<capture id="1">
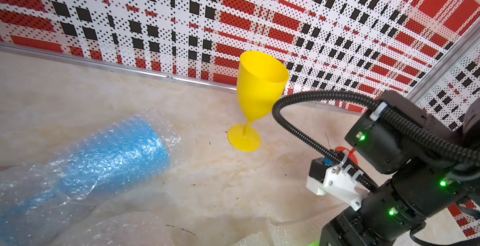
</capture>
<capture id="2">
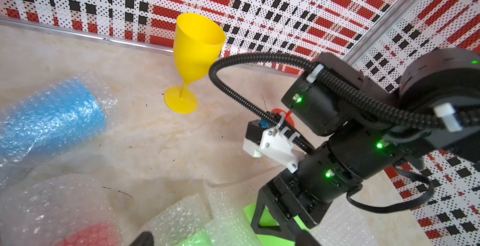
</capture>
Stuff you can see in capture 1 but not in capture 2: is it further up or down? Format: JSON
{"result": "up"}
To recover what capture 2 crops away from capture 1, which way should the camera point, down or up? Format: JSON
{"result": "up"}
